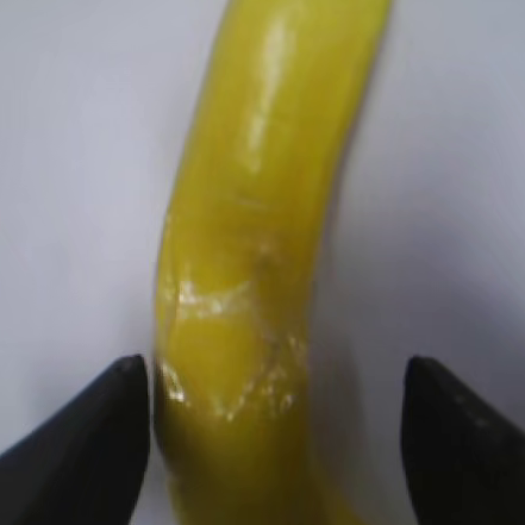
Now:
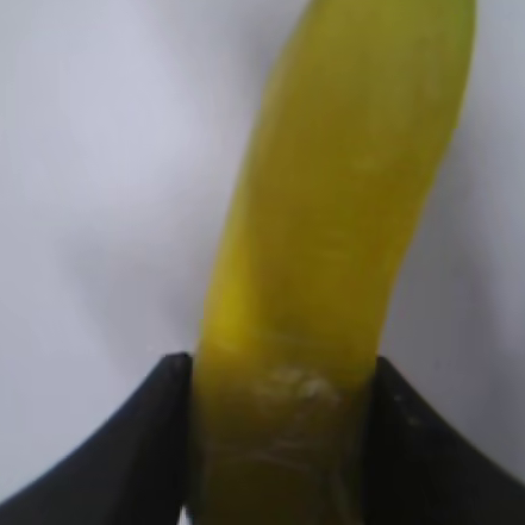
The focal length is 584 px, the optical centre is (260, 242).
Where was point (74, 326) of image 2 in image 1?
out of view
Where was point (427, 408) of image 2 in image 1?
on the gripper
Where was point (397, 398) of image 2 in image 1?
on the gripper
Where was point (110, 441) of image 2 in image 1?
on the gripper
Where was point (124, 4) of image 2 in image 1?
out of view
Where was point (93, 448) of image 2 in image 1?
on the gripper
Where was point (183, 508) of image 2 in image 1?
on the gripper
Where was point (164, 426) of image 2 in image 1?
on the gripper
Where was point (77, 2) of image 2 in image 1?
out of view
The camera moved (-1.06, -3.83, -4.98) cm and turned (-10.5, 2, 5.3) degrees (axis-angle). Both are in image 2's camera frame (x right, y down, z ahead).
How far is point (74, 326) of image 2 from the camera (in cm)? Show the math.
In image 1: out of view, so can't triangulate
Depth ≈ 19.4 cm
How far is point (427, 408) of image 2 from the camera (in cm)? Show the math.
In image 1: it moves with the camera, so can't triangulate
Depth ≈ 9.7 cm
